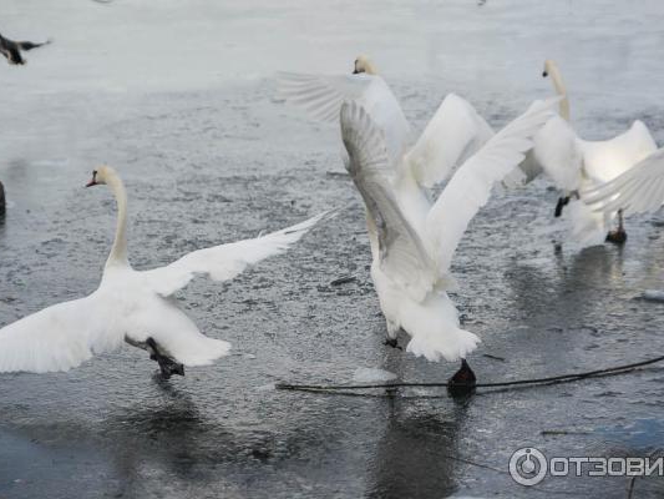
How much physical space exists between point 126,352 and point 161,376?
50 cm

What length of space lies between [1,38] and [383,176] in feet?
37.1

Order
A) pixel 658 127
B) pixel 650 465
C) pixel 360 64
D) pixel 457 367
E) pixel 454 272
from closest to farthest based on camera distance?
pixel 650 465 → pixel 457 367 → pixel 454 272 → pixel 360 64 → pixel 658 127

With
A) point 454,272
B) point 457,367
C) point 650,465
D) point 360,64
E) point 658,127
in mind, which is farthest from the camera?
point 658,127

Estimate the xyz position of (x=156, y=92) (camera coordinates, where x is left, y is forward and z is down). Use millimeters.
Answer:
(2067, 14444, -1840)

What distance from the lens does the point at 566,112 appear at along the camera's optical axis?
10.6m

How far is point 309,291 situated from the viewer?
785 cm

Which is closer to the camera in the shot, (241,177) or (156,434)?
(156,434)

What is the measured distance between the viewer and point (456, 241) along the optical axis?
6.56m

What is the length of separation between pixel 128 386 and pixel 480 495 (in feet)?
7.04

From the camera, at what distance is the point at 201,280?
8102mm

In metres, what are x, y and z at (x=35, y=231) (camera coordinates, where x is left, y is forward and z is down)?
(2.24, 9.26, -0.14)

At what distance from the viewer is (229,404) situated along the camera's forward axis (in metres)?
6.18

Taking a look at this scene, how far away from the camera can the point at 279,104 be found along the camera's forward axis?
13.9m

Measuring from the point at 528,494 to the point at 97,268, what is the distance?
4.15m

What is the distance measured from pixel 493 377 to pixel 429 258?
72 centimetres

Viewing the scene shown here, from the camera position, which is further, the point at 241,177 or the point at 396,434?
the point at 241,177

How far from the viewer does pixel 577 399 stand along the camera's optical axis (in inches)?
242

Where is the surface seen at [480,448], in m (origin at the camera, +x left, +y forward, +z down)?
(-0.68, 5.63, 0.91)

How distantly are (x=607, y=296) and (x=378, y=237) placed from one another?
2.00m

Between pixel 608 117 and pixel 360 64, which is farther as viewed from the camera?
pixel 608 117

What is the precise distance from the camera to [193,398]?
6.28 meters

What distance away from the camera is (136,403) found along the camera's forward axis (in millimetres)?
6207
